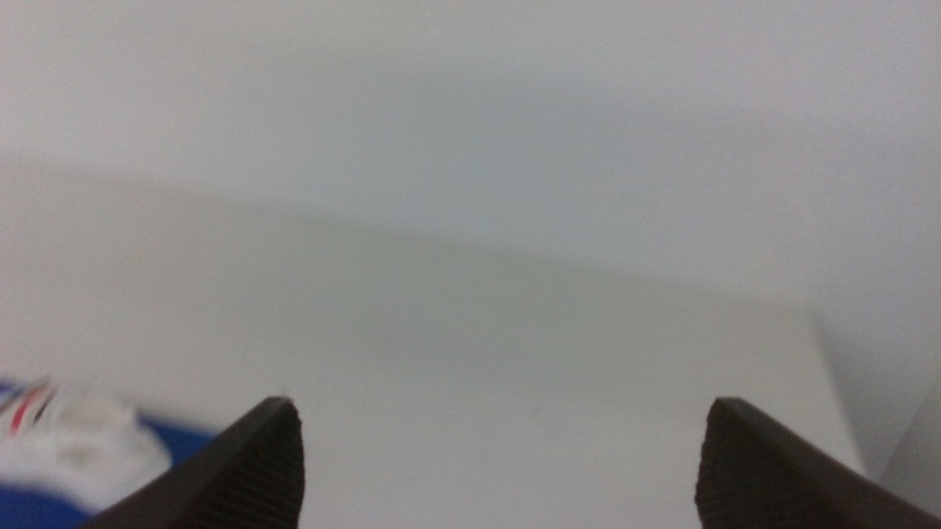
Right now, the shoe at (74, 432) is 35.1 cm from the gripper tips.
